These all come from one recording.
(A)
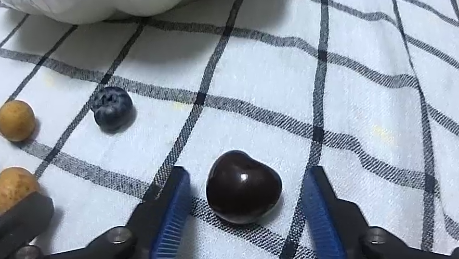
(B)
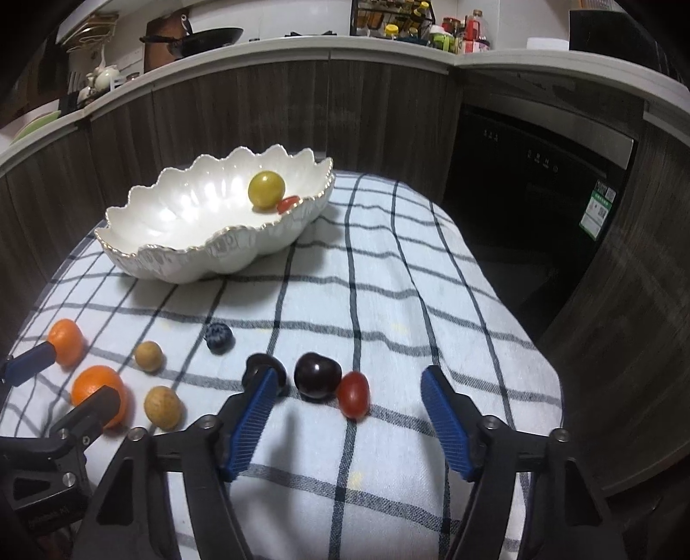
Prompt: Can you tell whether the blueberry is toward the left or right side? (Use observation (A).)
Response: Left.

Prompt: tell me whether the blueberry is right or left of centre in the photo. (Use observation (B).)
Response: Left.

